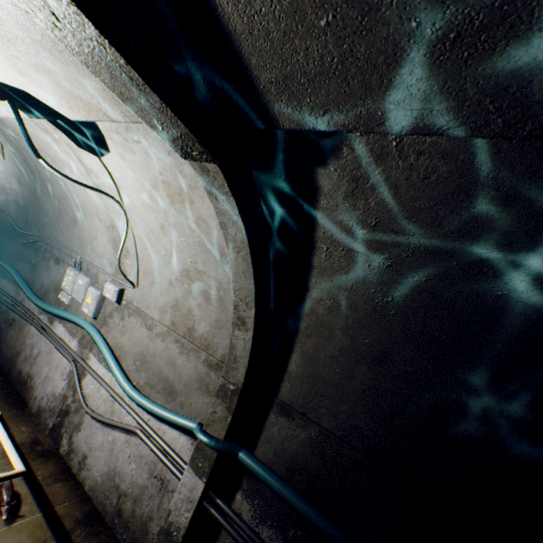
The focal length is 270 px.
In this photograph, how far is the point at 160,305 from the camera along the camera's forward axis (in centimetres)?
354

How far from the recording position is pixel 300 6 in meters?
0.70

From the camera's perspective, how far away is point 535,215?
1.06 meters

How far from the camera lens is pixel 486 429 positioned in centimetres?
173

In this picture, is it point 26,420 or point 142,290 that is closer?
point 142,290

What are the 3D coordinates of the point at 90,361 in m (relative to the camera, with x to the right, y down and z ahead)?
(-2.69, 1.34, 4.04)

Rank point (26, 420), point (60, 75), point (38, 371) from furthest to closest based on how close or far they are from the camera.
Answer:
point (38, 371), point (26, 420), point (60, 75)

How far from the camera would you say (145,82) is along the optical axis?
107cm

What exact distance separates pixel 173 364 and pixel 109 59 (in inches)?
121

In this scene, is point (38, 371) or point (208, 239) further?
point (38, 371)

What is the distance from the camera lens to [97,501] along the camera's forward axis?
3.28 meters

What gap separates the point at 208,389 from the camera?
3020 millimetres

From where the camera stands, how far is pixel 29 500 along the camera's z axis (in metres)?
3.00

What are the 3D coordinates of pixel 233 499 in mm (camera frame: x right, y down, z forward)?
(-363, 2188, 2607)

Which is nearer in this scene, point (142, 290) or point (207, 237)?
point (207, 237)

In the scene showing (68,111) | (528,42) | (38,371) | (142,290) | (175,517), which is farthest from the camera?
(38,371)

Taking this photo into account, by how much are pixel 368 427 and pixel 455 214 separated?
5.82ft

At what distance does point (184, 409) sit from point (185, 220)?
6.99ft

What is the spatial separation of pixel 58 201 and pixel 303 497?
18.0 ft

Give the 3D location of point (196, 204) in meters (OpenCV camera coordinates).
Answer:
(-0.68, -0.60, 2.45)

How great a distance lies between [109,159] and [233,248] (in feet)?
6.02

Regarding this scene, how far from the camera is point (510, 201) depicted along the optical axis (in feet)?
3.51

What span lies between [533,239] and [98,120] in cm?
271
